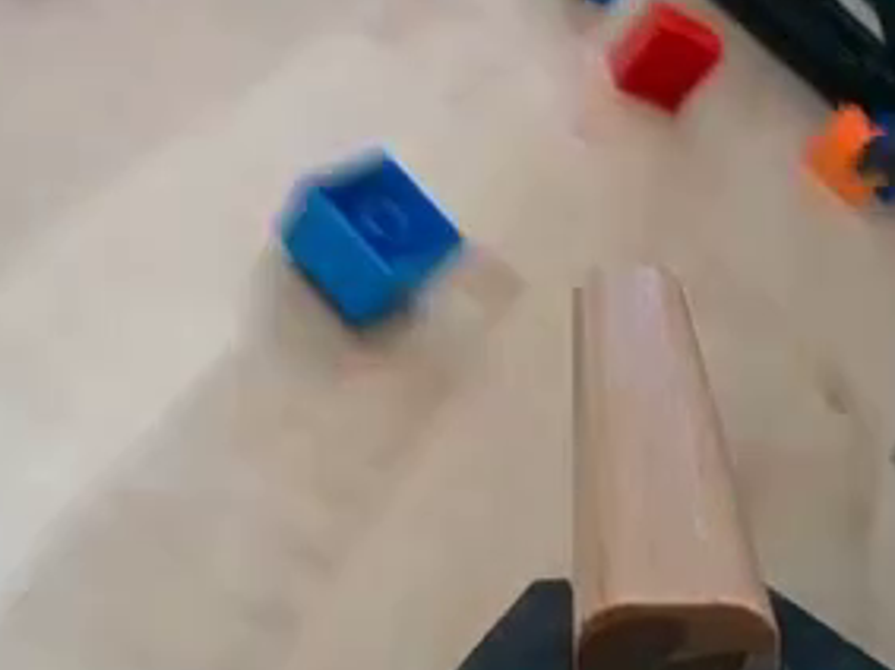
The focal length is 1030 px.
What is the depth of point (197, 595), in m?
0.20
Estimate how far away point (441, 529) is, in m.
0.24
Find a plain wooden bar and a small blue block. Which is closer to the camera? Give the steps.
Plain wooden bar: pixel (678, 636), depth ~ 8.3 cm
Small blue block: pixel (368, 235), depth ~ 25.0 cm
Depths: 8.3 < 25.0
Closer to the camera: plain wooden bar
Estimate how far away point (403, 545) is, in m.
0.23
